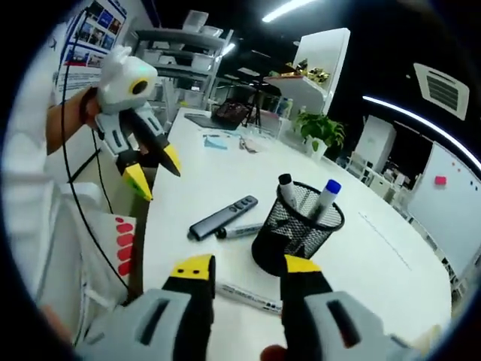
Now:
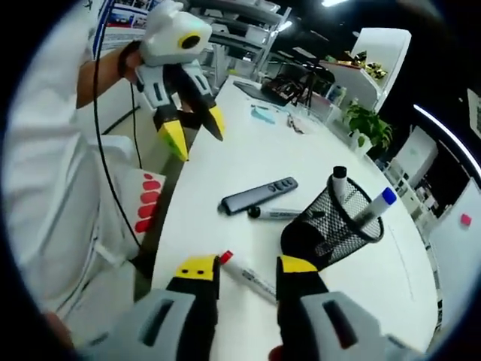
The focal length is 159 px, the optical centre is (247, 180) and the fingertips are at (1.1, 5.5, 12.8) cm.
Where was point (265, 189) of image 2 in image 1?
[227, 211]
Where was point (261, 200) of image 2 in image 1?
[225, 221]
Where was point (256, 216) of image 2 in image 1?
[224, 237]
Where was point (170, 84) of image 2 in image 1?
[127, 128]
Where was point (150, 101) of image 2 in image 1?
[111, 148]
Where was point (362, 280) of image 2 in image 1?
[347, 267]
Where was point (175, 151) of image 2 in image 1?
[139, 192]
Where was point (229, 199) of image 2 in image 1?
[196, 226]
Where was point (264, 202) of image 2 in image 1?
[229, 223]
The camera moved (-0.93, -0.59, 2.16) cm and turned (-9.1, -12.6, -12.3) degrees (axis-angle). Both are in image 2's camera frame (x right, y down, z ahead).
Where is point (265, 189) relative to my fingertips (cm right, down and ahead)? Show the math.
Same point in image 1: (227, 211)
Lens distortion: small
Without the rotation = (227, 211) rotated by (9.1, 12.6, 12.3) degrees = (259, 184)
Parallax in x = 259 - 265 = -6 px, too small to triangulate
Depth ≈ 22.9 cm
Right of the camera = (x - centre x) · depth / focal length = (265 - 247) · 22.9 / 159 = 2.6 cm
Down from the camera = (y - centre y) · depth / focal length = (189 - 180) · 22.9 / 159 = 1.3 cm
Offset = (right, down, depth) - fingertips = (2.6, 1.3, 22.9) - (1.1, 5.5, 12.8) = (1.5, -4.2, 10.1) cm
Between the fingers? no
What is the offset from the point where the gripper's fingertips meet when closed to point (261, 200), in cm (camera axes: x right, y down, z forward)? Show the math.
Same point in image 1: (225, 221)
Lens distortion: small
Without the rotation = (225, 221) rotated by (9.1, 12.6, 12.3) degrees = (255, 193)
Parallax in y = 193 - 200 = -7 px, too small to triangulate
Depth ≈ 21.4 cm
Right of the camera = (x - centre x) · depth / focal length = (261 - 247) · 21.4 / 159 = 1.9 cm
Down from the camera = (y - centre y) · depth / focal length = (200 - 180) · 21.4 / 159 = 2.7 cm
Offset = (right, down, depth) - fingertips = (1.9, 2.7, 21.4) - (1.1, 5.5, 12.8) = (0.8, -2.8, 8.6) cm
Between the fingers? no
